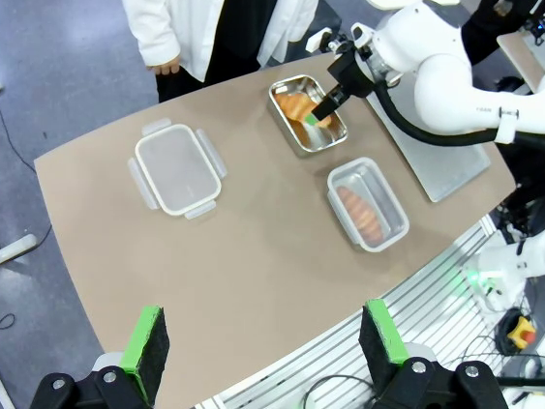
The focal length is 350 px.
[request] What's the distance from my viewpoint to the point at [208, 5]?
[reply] 61.4 cm
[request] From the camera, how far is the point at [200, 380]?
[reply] 58.6 cm
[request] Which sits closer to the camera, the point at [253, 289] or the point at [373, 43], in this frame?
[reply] the point at [373, 43]
